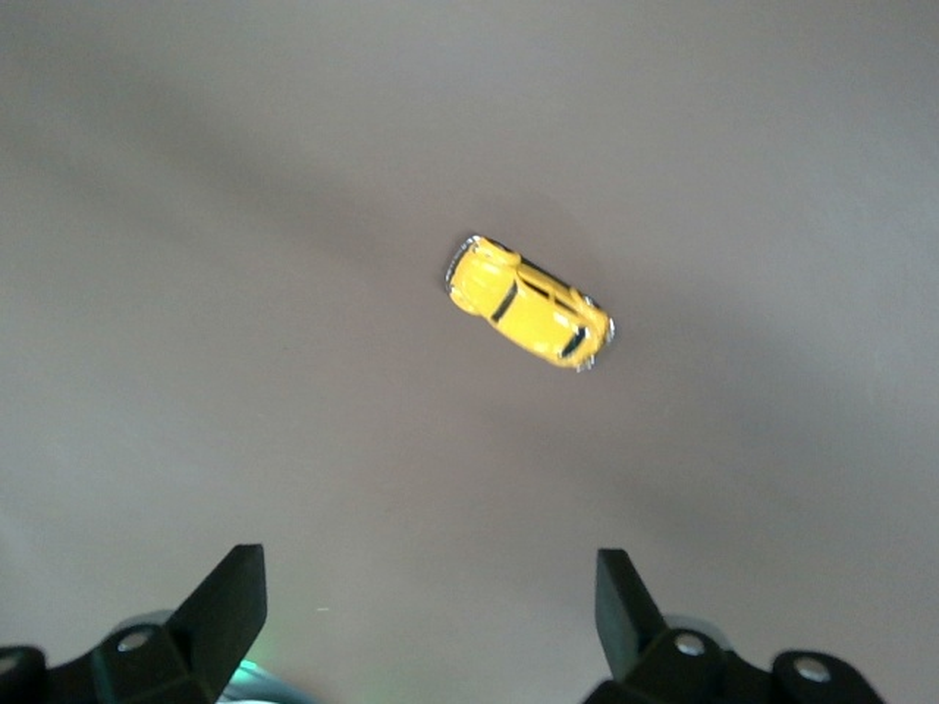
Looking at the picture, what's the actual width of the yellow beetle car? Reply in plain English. Side to side, the width of the yellow beetle car is about 4.9cm.
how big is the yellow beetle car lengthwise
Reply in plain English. The longest visible dimension of the yellow beetle car is 11.3cm.
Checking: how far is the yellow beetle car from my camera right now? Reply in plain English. The yellow beetle car sits 34.3cm from the camera.
